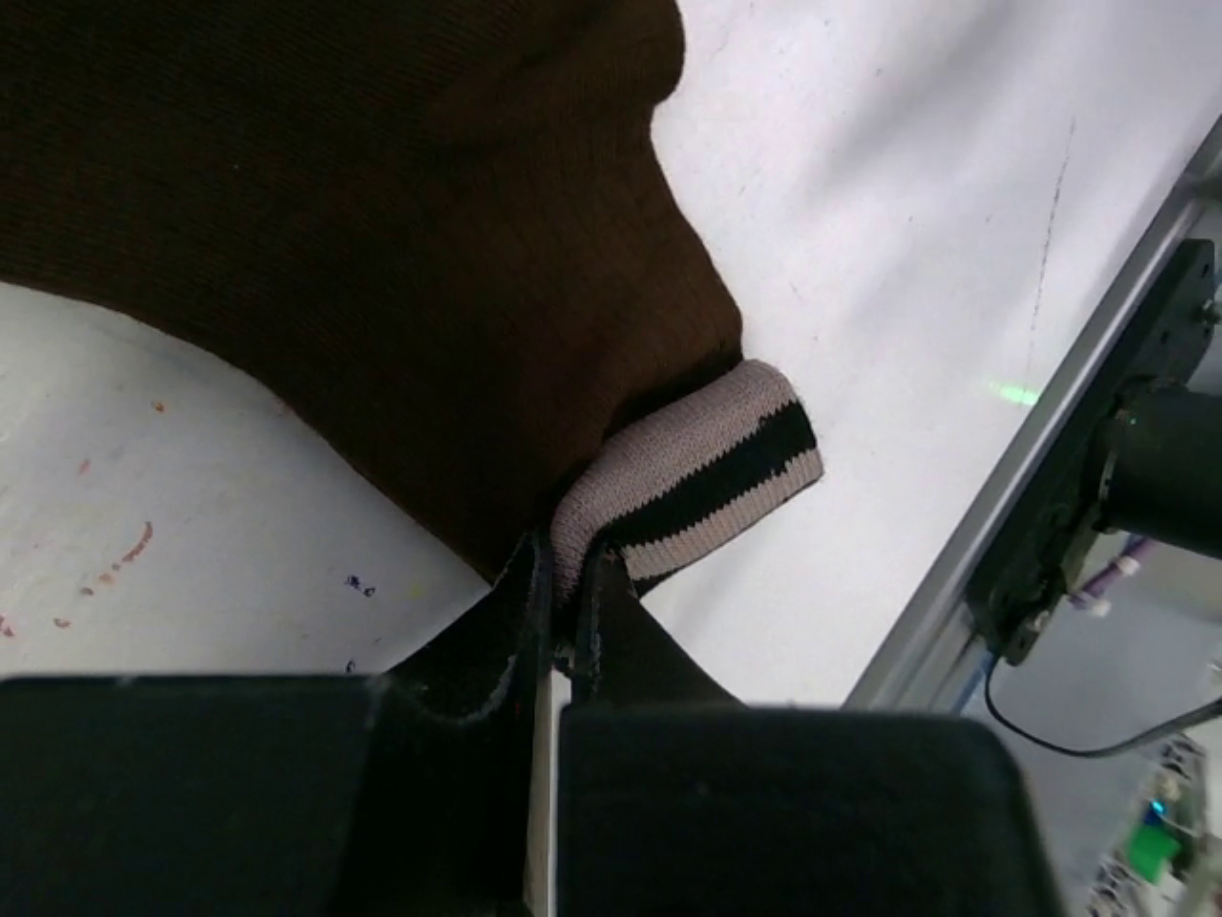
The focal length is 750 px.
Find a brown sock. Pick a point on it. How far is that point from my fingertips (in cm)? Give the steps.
Where the fingertips would meet: at (578, 552), depth ≈ 14.9 cm
Brown sock: at (401, 205), depth ≈ 12.0 cm
Ahead = object depth - fingertip depth = 12.0 - 14.9 = -2.9 cm
Right of the fingertips ≈ -2.7 cm
Down from the fingertips ≈ -5.9 cm
Distance = sqrt(ahead^2 + right^2 + down^2) = sqrt((-2.9)^2 + (-2.7)^2 + (-5.9)^2) = 7.1 cm
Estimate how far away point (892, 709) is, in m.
0.28
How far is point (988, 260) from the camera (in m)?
0.24
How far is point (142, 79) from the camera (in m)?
0.10
